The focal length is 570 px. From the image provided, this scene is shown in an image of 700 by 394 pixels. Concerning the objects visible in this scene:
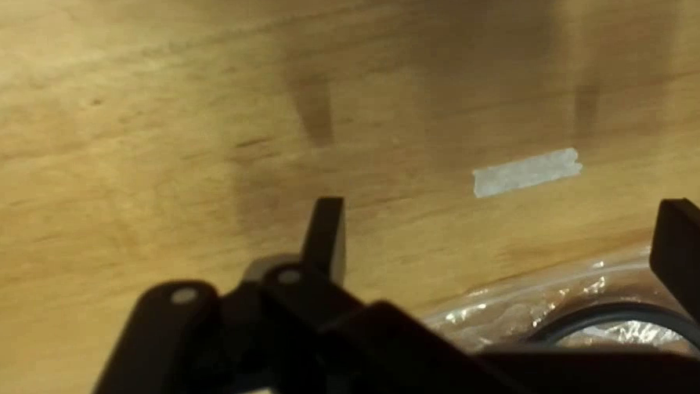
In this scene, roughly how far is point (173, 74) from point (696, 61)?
173 millimetres

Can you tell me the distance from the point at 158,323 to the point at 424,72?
116 mm

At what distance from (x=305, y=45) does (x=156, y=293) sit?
9.5cm

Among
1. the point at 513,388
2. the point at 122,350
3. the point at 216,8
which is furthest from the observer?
the point at 216,8

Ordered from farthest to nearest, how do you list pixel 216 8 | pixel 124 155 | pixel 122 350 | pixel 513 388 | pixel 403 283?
pixel 403 283, pixel 124 155, pixel 216 8, pixel 122 350, pixel 513 388

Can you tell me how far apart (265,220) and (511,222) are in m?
0.093

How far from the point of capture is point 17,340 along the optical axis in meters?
0.235

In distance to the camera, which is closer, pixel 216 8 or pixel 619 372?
pixel 619 372

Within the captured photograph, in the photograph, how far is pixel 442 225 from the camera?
0.711ft

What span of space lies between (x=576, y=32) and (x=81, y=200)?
17.3 centimetres

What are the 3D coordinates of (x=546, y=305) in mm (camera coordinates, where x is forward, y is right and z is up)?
(243, 84, -47)

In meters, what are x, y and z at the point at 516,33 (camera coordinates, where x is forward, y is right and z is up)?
(0.177, 0.053, 0.052)

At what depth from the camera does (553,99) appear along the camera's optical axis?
7.49 inches

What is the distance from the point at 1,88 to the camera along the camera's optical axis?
18.0 cm

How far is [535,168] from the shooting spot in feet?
0.672

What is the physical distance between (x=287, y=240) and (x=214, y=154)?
1.67 inches

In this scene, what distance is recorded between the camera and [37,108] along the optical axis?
0.184m

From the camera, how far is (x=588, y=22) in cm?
17.6

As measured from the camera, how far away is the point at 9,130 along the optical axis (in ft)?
0.614

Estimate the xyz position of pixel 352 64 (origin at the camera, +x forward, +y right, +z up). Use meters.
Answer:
(0.180, 0.001, 0.042)

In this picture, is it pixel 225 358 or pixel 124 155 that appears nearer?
pixel 225 358

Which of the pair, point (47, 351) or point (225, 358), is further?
point (47, 351)

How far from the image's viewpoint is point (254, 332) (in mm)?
115
